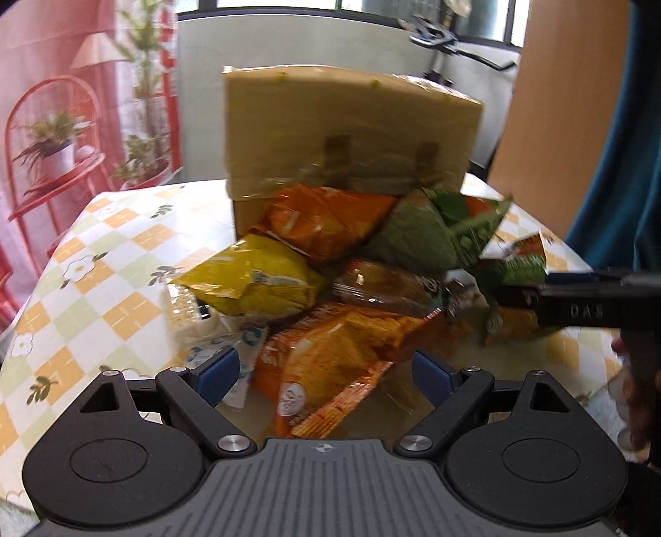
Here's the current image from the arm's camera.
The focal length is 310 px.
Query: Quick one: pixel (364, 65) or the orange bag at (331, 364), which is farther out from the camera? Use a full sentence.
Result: Of the pair the orange bag at (331, 364) and pixel (364, 65), the one farther out is pixel (364, 65).
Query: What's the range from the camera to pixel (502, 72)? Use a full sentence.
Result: The camera sees pixel (502, 72) at a depth of 95.7cm.
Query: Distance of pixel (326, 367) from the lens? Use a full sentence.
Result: From the lens, pixel (326, 367) is about 18.3cm away.
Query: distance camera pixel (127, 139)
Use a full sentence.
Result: In this image, the depth of pixel (127, 139) is roughly 84.8cm.
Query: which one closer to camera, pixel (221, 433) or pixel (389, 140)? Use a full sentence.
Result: For pixel (221, 433) versus pixel (389, 140), closer to the camera is pixel (221, 433).
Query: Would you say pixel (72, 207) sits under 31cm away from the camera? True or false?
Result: False.
